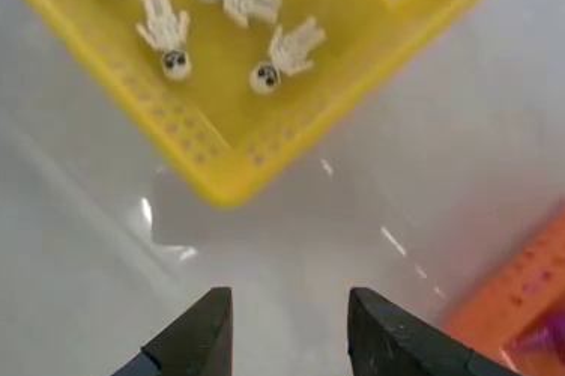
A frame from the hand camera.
Does a move to the right take the gripper toward the yellow basket at pixel 230,133? -> No
moving the gripper right: does that increase its distance from the white skeleton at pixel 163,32? -> Yes
The white skeleton is the goal: which vertical direction on screen gets the yellow basket at pixel 230,133 there? -> up
Would a 0.2 meters forward shift leave the gripper's fingertips beyond the white skeleton? -> Yes
